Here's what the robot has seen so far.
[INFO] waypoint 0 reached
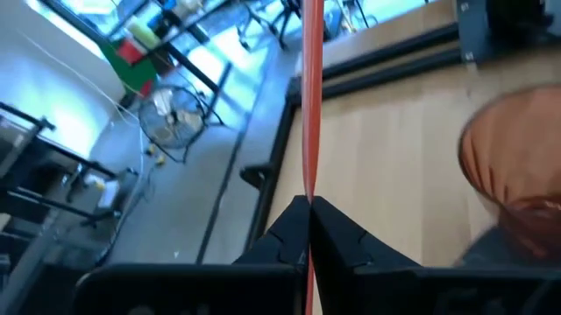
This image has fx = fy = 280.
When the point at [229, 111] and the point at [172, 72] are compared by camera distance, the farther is the point at [172, 72].
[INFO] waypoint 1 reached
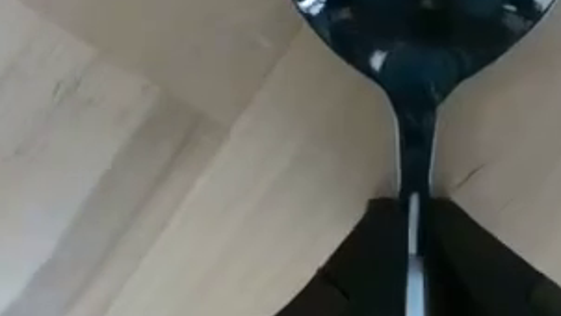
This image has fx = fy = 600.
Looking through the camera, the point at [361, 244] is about 0.08 m away.
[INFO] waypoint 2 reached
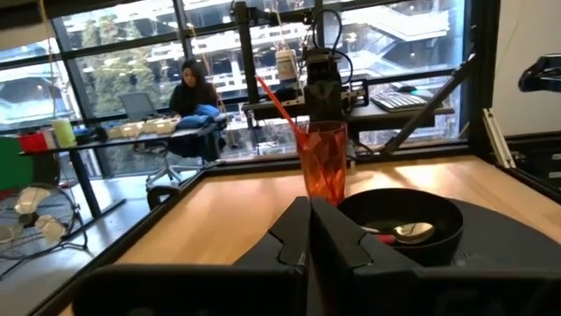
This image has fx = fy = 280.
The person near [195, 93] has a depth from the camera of 2.74 m.
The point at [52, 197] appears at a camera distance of 2.38 m.
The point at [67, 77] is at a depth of 3.56 m.
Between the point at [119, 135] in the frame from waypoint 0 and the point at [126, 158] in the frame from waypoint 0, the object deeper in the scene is the point at [119, 135] in the frame from waypoint 0.
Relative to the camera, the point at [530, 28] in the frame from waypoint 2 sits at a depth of 0.77 m.
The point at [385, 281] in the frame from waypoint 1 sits 0.07 m from the camera.
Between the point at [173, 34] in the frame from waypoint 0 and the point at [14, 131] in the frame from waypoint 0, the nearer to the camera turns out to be the point at [173, 34] in the frame from waypoint 0.
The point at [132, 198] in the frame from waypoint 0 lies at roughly 3.01 m from the camera.
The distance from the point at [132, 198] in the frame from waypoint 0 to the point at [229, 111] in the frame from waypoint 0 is 1.45 m.
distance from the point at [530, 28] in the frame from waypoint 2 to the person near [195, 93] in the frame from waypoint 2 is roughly 2.51 m
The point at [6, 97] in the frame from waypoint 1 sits 0.11 m from the camera.
